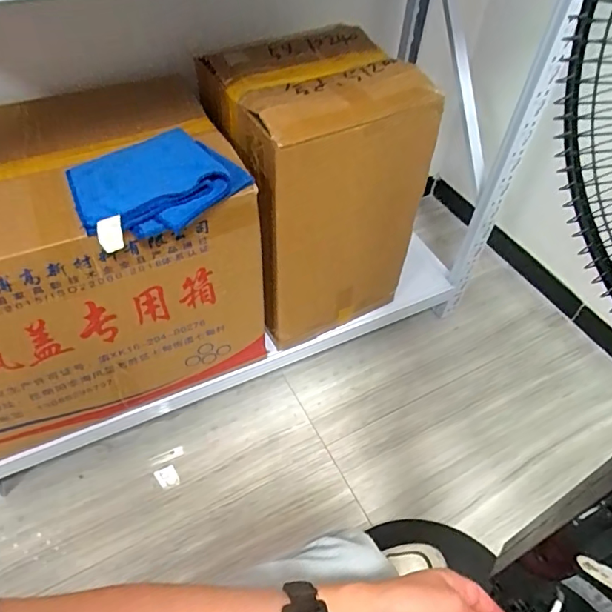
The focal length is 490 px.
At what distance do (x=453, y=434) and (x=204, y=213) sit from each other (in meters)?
0.786

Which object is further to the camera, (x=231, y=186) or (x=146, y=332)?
(x=146, y=332)

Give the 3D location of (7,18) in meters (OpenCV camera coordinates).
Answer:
(-0.403, -0.389, 0.663)

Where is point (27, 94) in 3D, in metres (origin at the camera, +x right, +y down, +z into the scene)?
(-0.493, -0.374, 0.867)

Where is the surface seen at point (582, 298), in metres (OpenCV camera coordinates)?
(0.748, -0.019, 1.325)

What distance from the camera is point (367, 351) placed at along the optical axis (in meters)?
1.269

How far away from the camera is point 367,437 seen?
3.690 feet

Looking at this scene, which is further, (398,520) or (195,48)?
(398,520)

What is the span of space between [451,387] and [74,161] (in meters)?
0.954

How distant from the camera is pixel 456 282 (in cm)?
124.5

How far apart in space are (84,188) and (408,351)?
875 mm

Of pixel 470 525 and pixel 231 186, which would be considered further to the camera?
pixel 470 525

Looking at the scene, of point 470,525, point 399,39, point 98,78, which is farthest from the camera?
point 399,39

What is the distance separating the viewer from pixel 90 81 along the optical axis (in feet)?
2.938

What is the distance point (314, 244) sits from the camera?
34.65 inches

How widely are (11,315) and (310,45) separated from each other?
647 mm

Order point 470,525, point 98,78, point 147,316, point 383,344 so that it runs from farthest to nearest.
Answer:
point 383,344 → point 470,525 → point 98,78 → point 147,316

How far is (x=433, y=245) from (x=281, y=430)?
2.711ft

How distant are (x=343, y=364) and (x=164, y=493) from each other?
1.663ft

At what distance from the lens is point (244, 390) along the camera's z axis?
1.184 metres

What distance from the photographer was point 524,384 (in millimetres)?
1235

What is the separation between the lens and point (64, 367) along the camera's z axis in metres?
0.800

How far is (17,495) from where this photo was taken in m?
1.025
